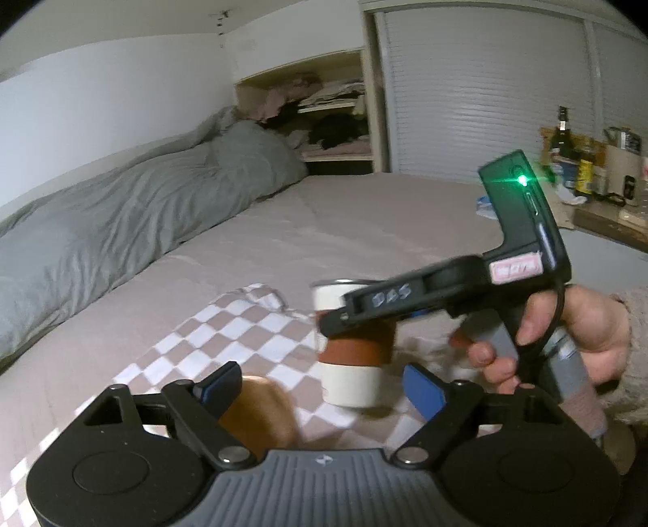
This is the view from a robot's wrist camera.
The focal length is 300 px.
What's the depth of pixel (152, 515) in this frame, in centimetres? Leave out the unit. 3.8
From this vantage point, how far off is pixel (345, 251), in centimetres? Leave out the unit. 74.1
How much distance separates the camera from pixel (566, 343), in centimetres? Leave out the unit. 14.9
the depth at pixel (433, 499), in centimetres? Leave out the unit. 4.6
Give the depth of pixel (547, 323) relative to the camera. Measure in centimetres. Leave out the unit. 14.8
